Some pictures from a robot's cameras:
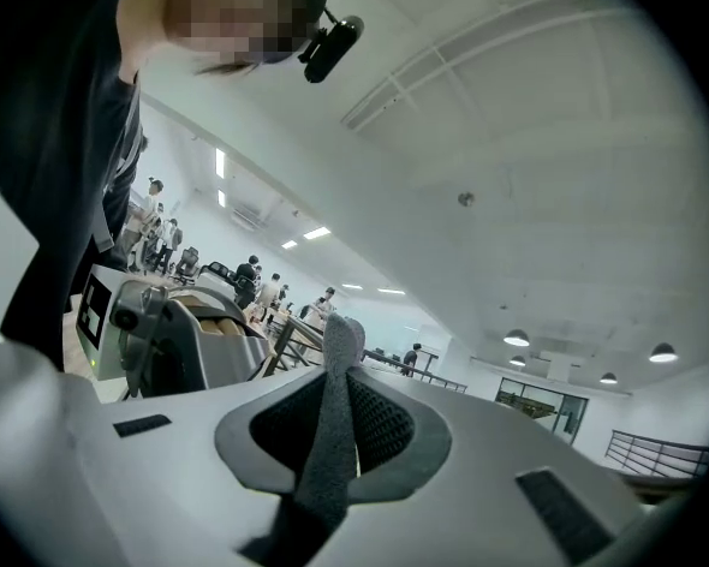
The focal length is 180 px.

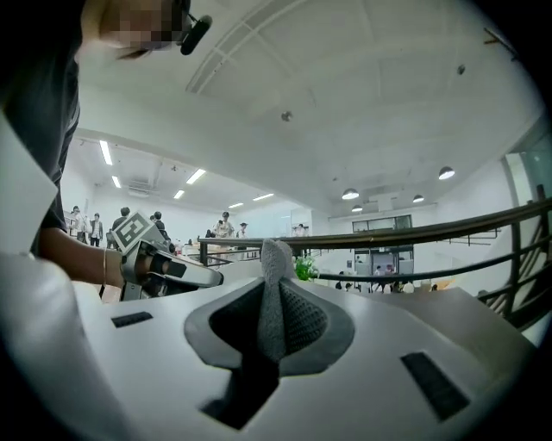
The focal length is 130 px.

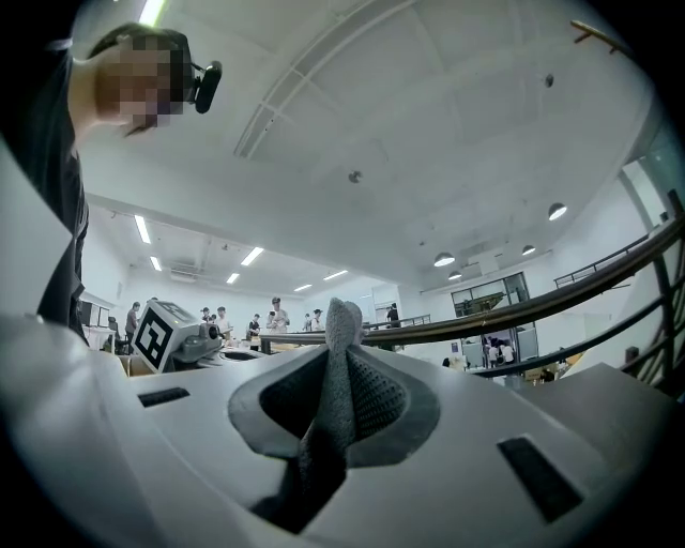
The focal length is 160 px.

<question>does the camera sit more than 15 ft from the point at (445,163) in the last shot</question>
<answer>Nope</answer>
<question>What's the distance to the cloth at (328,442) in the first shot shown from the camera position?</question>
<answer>0.3 ft</answer>
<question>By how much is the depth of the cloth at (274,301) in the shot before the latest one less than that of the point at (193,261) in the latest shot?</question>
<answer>15.5 ft</answer>
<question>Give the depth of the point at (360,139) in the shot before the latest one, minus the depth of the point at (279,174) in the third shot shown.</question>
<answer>1.7 ft</answer>
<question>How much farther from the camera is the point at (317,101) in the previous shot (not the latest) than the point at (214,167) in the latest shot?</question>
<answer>1.3 ft</answer>
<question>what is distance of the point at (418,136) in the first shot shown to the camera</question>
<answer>6.2 ft</answer>
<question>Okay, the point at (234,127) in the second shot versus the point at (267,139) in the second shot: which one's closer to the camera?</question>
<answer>The point at (234,127) in the second shot</answer>
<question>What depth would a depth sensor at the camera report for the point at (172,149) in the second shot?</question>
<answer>5.0 ft</answer>
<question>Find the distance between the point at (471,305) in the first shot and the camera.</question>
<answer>14.1 ft</answer>
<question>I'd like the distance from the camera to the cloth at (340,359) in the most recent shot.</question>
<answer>0.3 ft</answer>
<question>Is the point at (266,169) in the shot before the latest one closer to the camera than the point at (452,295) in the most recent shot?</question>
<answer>Yep</answer>
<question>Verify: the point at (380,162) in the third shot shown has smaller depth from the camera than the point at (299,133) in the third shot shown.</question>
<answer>Nope</answer>
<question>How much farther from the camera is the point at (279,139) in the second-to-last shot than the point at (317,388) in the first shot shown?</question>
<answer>10.0 ft</answer>
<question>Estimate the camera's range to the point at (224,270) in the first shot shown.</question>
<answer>8.2 ft</answer>
